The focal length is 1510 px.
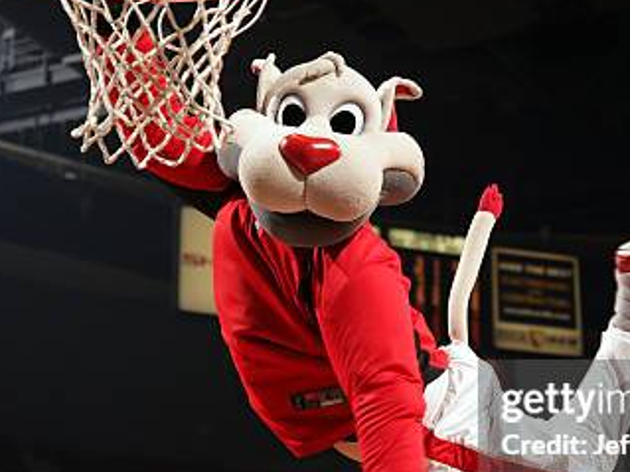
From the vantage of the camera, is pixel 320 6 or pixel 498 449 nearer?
pixel 498 449

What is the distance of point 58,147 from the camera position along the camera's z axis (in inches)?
513

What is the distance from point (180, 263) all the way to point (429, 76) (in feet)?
7.92

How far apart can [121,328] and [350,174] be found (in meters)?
10.8

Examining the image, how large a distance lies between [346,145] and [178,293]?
7.95 meters

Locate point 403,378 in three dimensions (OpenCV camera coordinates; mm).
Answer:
(215, 345, 3657)

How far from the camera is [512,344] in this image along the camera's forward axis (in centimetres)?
1159

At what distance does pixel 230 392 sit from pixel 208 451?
2.27ft

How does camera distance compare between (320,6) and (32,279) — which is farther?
(32,279)

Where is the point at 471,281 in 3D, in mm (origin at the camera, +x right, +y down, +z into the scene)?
(463, 135, 4476)

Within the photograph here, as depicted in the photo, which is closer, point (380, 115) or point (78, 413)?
point (380, 115)

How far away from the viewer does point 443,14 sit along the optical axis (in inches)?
396

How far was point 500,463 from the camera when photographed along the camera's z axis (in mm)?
4251

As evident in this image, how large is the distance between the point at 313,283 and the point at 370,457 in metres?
0.49

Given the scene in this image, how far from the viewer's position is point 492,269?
38.4 feet

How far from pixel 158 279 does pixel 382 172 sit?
409 inches

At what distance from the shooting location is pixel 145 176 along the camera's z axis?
44.8ft

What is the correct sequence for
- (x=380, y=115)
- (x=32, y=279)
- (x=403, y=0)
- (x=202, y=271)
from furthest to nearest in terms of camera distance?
(x=32, y=279), (x=202, y=271), (x=403, y=0), (x=380, y=115)

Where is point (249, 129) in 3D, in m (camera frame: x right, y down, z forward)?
(-0.16, -0.27, 3.82)

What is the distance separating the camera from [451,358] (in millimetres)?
4393

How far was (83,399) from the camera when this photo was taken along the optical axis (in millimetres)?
14280

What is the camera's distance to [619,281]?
14.9 feet

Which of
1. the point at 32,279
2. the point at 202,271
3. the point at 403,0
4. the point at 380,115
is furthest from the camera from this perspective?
the point at 32,279
